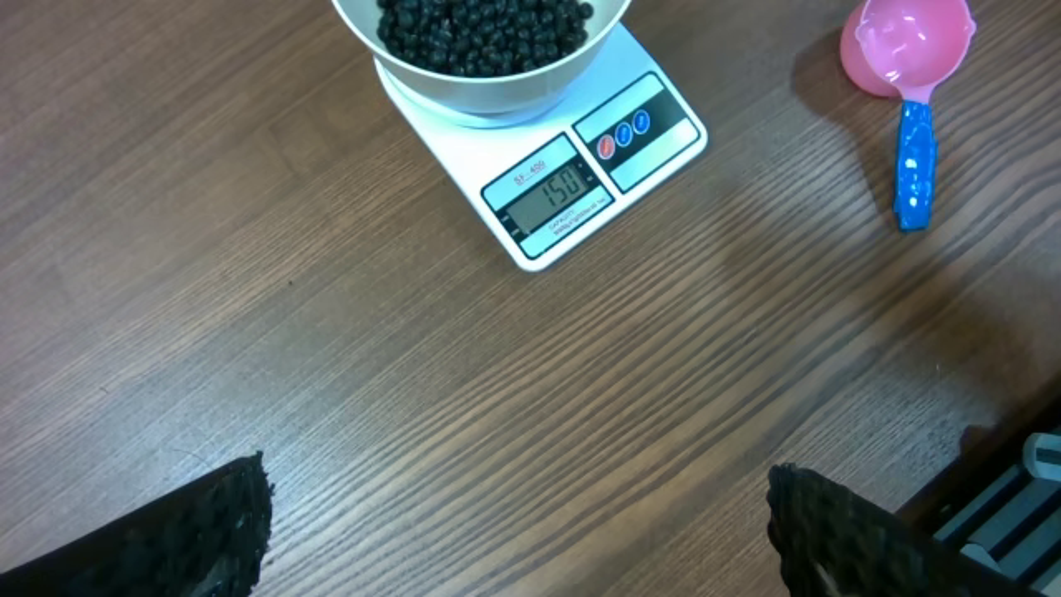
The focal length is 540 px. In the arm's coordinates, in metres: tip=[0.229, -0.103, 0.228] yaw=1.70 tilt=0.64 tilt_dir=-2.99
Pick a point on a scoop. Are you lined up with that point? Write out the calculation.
Scoop: pixel (912, 32)
Where the gripper would land, going straight down: (536, 425)
Error right in the picture ≈ 0.236 m
Error up in the picture ≈ 0.245 m
Picture right, in the arm's axes = (cos(yaw), sin(yaw)) = (cos(1.70), sin(1.70)) = (-0.129, 0.992)
Picture up, in the arm's axes = (-sin(yaw), cos(yaw)) = (-0.992, -0.129)
Move = error right × picture right + error up × picture up = 0.236 × (-0.129, 0.992) + 0.245 × (-0.992, -0.129) = (-0.273, 0.203) m
Target = tip + move = (0.229, -0.103) + (-0.273, 0.203) = (-0.044, 0.100) m
Distance to move = √((-0.273)² + 0.203²) = 0.340 m
Lined up (within 0.02 m)? 0.340 ≥ 0.02, so no
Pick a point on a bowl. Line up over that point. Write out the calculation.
Bowl: pixel (528, 90)
Where the gripper would land, going straight down: (536, 425)
Error right in the picture ≈ -0.005 m
Error up in the picture ≈ 0.172 m
Picture right, in the arm's axes = (cos(yaw), sin(yaw)) = (cos(1.70), sin(1.70)) = (-0.129, 0.992)
Picture up, in the arm's axes = (-sin(yaw), cos(yaw)) = (-0.992, -0.129)
Move = error right × picture right + error up × picture up = -0.005 × (-0.129, 0.992) + 0.172 × (-0.992, -0.129) = (-0.170, -0.027) m
Target = tip + move = (0.229, -0.103) + (-0.170, -0.027) = (0.059, -0.130) m
Distance to move = √((-0.170)² + (-0.027)²) = 0.172 m
Lined up to begin with (within 0.02 m)? 0.172 ≥ 0.02, so no
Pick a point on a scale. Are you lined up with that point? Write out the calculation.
Scale: pixel (551, 166)
Where the gripper would land, going straight down: (536, 425)
Error right in the picture ≈ 0.008 m
Error up in the picture ≈ 0.158 m
Picture right, in the arm's axes = (cos(yaw), sin(yaw)) = (cos(1.70), sin(1.70)) = (-0.129, 0.992)
Picture up, in the arm's axes = (-sin(yaw), cos(yaw)) = (-0.992, -0.129)
Move = error right × picture right + error up × picture up = 0.008 × (-0.129, 0.992) + 0.158 × (-0.992, -0.129) = (-0.158, -0.012) m
Target = tip + move = (0.229, -0.103) + (-0.158, -0.012) = (0.071, -0.115) m
Distance to move = √((-0.158)² + (-0.012)²) = 0.158 m
Lined up (within 0.02 m)? 0.158 ≥ 0.02, so no
